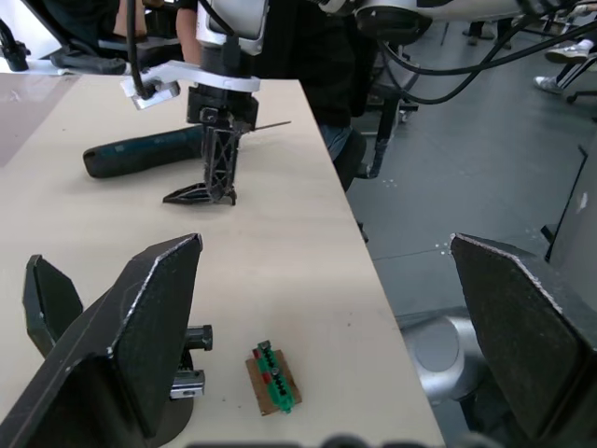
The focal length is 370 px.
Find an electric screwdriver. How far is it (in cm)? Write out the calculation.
Location: (140, 155)
Edge pixels: (141, 138), (148, 169)
Span in pixels = sqrt((148 - 141)^2 + (169 - 138)^2) = 32 px
Physical span ≈ 3.6 cm
Distance from the camera = focal length * physical span / span in pixels = 370 * 3.6 / 32 = 41.6 cm
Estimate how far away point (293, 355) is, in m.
0.268
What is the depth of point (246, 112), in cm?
35.4
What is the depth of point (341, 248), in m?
0.357
